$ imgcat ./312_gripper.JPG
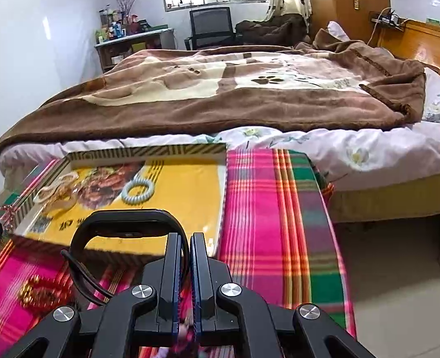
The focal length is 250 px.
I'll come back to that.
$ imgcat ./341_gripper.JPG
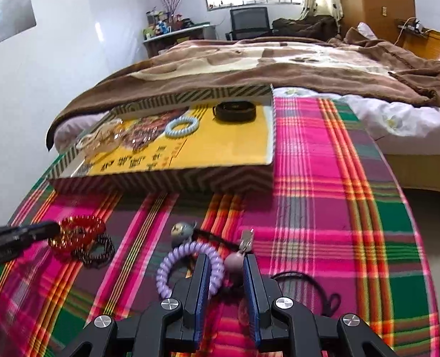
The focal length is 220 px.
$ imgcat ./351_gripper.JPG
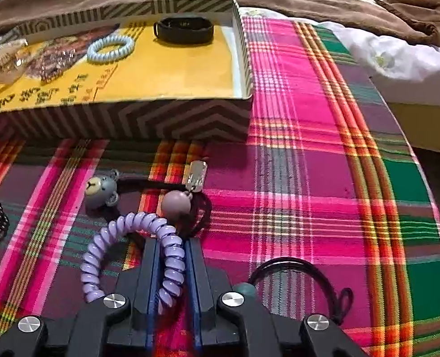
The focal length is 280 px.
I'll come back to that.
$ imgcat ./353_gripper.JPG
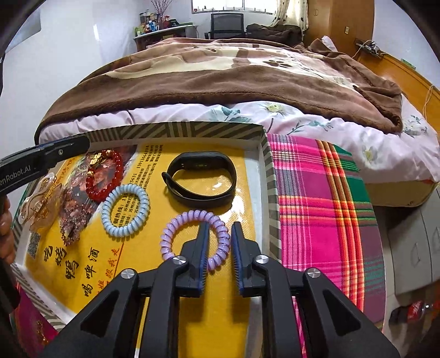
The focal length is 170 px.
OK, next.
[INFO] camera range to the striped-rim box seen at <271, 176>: 5 inches
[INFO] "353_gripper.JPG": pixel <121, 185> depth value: 6 inches
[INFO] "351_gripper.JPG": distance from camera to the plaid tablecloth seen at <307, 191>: 6 inches
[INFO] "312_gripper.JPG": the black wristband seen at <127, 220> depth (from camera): 5 inches
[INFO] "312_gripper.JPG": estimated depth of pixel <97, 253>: 10 inches
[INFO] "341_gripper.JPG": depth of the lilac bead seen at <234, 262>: 6 inches
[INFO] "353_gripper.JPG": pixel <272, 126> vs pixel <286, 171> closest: Pixel <286, 171>
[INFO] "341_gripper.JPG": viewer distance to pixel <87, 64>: 56 inches
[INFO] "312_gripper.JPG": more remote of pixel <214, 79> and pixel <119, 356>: Pixel <214, 79>
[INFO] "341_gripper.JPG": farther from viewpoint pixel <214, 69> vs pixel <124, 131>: Pixel <214, 69>
